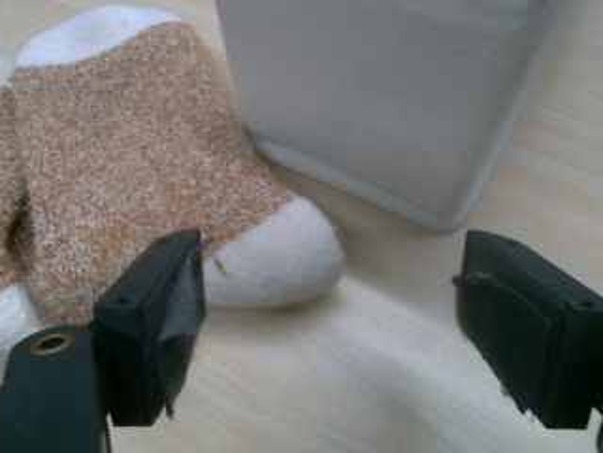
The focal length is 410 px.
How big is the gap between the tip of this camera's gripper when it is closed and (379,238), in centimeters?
6.2

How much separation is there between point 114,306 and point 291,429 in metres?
0.09

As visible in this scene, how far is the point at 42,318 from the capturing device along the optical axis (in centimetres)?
13.8

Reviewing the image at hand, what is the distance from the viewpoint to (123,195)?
15.5 cm

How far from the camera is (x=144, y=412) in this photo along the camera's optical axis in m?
0.07

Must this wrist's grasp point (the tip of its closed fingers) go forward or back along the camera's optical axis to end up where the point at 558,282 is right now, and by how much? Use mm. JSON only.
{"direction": "back", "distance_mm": 39}

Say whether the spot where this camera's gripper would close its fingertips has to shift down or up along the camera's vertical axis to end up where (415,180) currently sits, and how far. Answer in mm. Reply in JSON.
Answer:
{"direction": "up", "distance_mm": 25}

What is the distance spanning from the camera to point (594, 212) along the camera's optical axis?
17.2 centimetres

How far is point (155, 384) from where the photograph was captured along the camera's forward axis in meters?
0.07

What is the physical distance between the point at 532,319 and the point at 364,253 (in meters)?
0.09

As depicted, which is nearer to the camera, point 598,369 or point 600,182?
point 598,369

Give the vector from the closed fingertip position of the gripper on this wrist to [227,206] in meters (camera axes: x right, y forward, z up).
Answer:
(-0.033, 0.034, 0.016)

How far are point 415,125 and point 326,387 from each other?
3.60 inches

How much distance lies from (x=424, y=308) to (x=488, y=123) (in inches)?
2.76

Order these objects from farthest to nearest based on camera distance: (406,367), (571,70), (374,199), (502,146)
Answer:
(571,70) > (502,146) > (374,199) > (406,367)

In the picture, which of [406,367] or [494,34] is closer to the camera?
[494,34]

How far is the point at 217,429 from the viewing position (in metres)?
0.13

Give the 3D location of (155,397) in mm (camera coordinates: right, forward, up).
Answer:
(-25, 70, -30)

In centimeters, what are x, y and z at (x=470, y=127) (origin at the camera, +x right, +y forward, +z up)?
(4.9, 11.9, 2.9)

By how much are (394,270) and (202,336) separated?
0.08 metres

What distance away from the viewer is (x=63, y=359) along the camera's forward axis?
0.196 ft

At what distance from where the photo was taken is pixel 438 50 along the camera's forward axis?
107 millimetres

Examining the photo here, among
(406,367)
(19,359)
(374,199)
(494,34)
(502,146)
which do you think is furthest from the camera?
(502,146)

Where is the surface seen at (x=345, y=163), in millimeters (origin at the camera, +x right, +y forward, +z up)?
(18, 164, 25)

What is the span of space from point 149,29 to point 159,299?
169 millimetres

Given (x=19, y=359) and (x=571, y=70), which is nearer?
(x=19, y=359)

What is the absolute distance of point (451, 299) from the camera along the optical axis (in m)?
0.15
